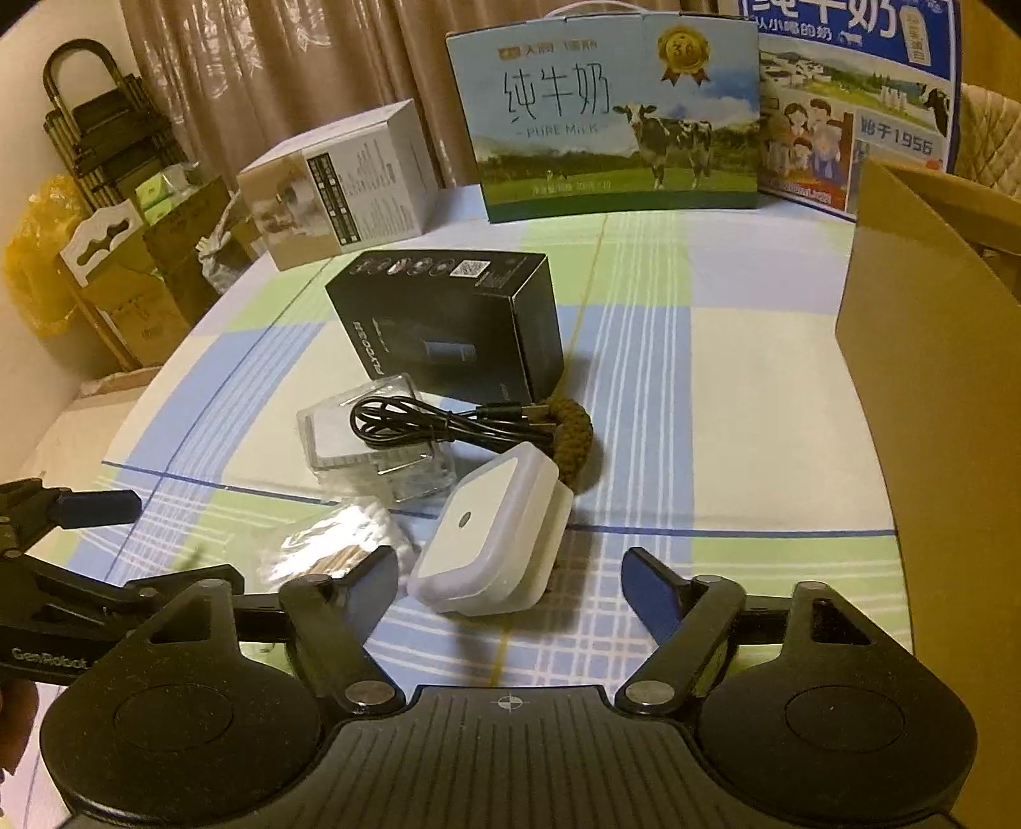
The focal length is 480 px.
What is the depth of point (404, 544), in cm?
21.2
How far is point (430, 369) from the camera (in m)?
0.276
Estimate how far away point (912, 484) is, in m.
0.160
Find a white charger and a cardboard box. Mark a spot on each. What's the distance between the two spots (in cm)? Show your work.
White charger: at (487, 559), depth ≈ 15.6 cm
Cardboard box: at (905, 332), depth ≈ 16.2 cm
Offset in the image plane ≈ 21.3 cm
Depth offset = 16.2 − 15.6 = 0.6 cm
Total distance = √(offset in the image plane² + depth offset²) = √(21.3² + 0.6²) = 21.3 cm
